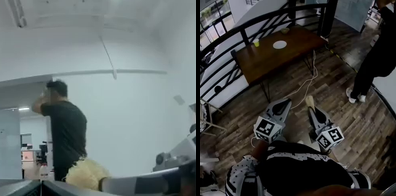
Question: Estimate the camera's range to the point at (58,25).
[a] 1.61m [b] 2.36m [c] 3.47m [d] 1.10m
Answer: [b]

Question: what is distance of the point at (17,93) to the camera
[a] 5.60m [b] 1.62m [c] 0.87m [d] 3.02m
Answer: [d]

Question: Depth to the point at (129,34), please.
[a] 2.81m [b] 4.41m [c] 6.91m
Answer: [a]

